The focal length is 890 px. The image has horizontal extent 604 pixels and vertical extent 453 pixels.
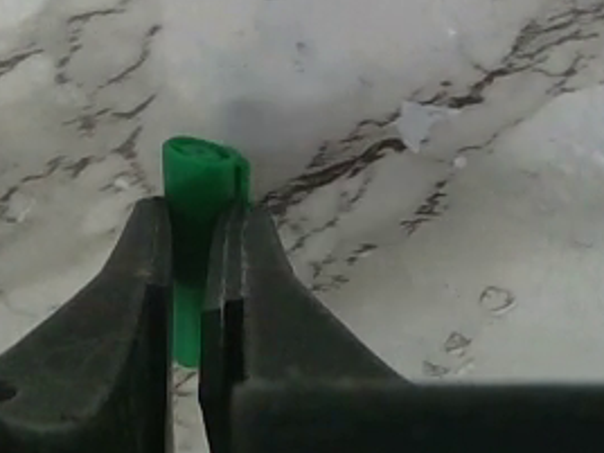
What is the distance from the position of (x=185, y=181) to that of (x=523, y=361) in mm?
76

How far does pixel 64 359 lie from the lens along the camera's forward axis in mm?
82

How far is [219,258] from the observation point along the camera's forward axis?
0.376 ft

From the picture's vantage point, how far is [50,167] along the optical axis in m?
0.167

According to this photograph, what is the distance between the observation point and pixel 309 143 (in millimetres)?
158

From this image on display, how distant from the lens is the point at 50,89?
15.9 centimetres

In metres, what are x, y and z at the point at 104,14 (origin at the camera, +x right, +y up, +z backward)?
(-0.035, 0.037, -0.151)

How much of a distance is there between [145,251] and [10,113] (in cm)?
6.3

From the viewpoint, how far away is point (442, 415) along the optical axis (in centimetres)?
3.5

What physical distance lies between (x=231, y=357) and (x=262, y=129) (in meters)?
0.080

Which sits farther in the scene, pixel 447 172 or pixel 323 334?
pixel 447 172

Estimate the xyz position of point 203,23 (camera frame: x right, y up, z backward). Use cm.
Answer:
(-1.7, 3.5, -15.0)

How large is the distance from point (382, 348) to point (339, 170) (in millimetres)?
38

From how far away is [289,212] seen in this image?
0.165 m

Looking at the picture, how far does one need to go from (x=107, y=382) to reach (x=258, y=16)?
0.088 meters

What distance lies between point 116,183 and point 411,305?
6.0 centimetres

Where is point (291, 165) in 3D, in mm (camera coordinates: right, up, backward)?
(-2, 11, -161)

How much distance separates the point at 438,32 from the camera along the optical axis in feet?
0.480

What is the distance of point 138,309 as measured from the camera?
0.314 feet
